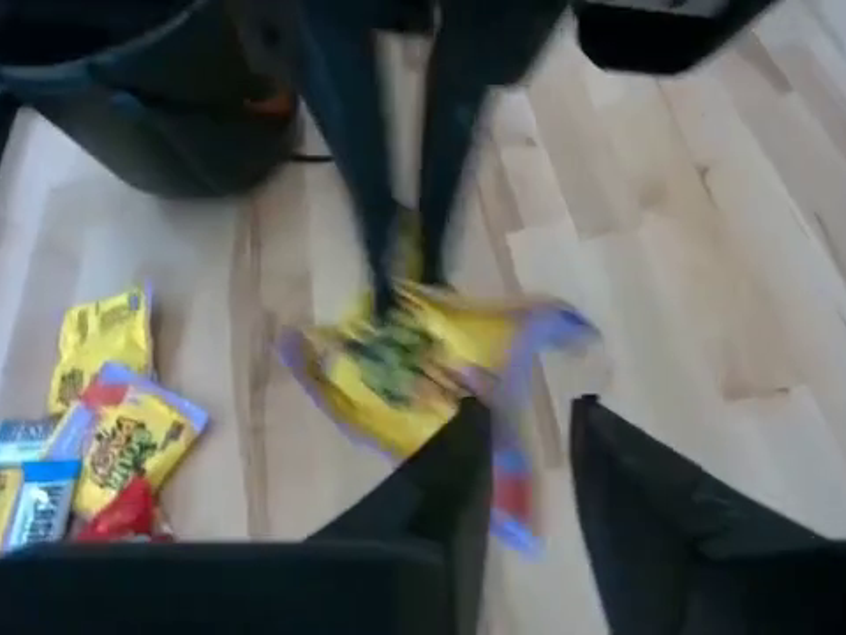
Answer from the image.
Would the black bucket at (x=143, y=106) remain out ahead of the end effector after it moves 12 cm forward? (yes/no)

Yes.

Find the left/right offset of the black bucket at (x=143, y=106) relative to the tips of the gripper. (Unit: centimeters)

Left by 20.5 cm.

